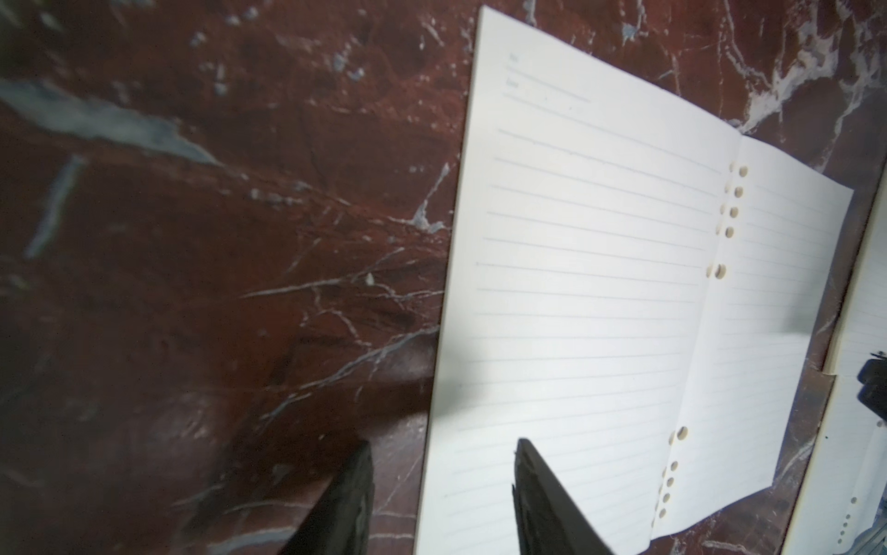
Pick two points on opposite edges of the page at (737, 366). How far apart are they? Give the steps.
Actual size ≈ 22.0 cm
Endpoints: (695, 522), (794, 160)
Size in pixels = √((794 − 695)² + (522 − 160)²) = 375 px
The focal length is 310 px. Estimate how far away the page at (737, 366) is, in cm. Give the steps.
Distance = focal length × actual size / size in pixels = 310 × 22.0 / 375 = 18.2 cm
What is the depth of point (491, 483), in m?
0.124
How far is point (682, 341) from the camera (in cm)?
16.3
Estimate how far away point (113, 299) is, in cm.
6.9
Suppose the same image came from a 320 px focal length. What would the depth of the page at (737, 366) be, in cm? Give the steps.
Distance = focal length × actual size / size in pixels = 320 × 22.0 / 375 = 18.8 cm
